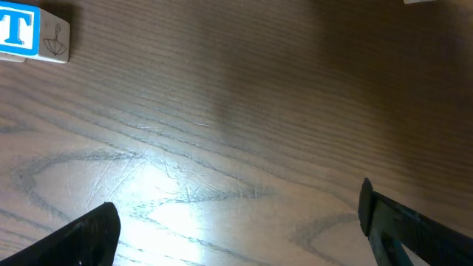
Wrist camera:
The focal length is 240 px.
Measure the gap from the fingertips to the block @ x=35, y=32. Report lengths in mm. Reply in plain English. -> The separation between the fingertips and the block @ x=35, y=32 measures 165 millimeters.
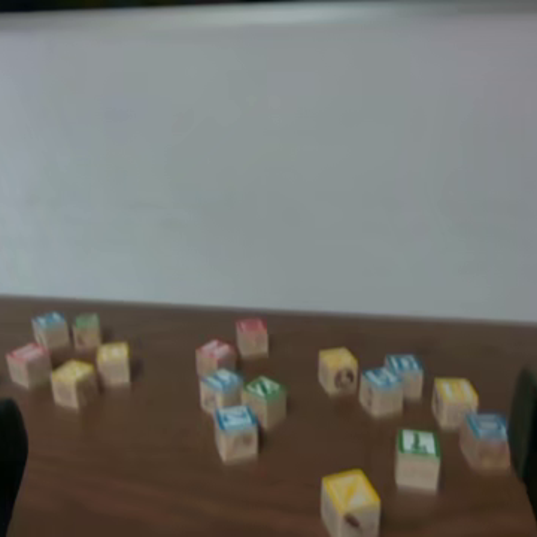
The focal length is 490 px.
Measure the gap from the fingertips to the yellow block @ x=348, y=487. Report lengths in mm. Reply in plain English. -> The separation between the fingertips and the yellow block @ x=348, y=487 measures 257 millimeters.
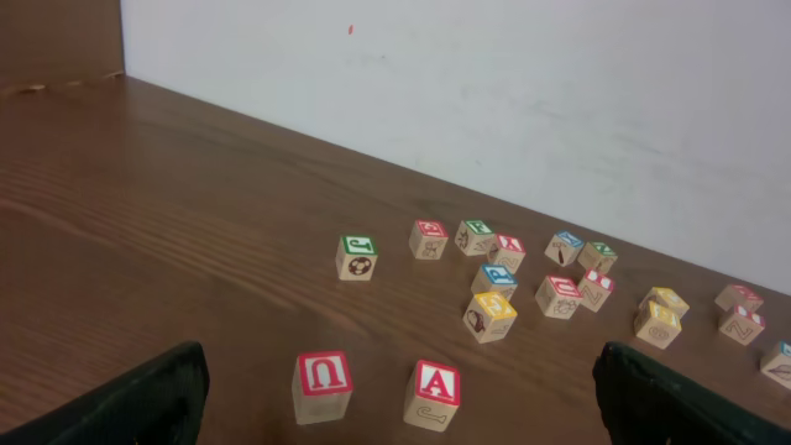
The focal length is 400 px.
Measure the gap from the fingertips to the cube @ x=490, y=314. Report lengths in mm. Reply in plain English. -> The separation between the fingertips and the cube @ x=490, y=314 measures 256 millimeters.
